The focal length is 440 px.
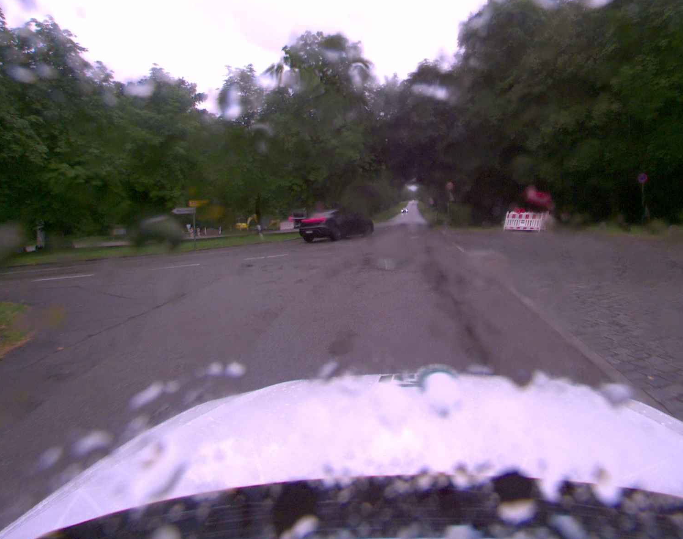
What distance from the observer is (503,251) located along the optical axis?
1387 cm

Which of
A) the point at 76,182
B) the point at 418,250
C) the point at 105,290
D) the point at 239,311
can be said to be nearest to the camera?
the point at 239,311

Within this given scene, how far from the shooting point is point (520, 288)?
7.34 meters

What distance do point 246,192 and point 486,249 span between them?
26.7 metres

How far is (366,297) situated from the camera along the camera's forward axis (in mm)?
7677

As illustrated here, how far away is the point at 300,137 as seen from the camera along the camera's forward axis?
34.5m

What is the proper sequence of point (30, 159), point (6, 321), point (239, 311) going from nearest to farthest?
1. point (239, 311)
2. point (6, 321)
3. point (30, 159)

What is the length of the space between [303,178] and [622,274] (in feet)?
103

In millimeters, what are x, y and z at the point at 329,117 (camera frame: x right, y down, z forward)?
(-880, -11979, 34720)

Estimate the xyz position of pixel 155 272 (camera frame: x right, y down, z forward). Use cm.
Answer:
(-557, -1, 1486)

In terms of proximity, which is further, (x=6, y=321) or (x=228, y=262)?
(x=228, y=262)

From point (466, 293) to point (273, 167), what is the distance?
31666mm

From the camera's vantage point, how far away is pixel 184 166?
111 ft

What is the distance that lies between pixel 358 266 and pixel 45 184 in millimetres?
28204

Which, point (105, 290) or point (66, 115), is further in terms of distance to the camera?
point (66, 115)

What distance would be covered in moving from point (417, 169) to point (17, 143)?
25269 mm

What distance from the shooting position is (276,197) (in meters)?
38.8

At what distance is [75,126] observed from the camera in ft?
98.6

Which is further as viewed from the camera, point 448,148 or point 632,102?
point 448,148

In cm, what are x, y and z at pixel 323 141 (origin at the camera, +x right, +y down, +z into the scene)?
(-133, -1040, 3626)

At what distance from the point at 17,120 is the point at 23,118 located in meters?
1.39

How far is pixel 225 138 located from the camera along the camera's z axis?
34934mm

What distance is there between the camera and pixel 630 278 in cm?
802
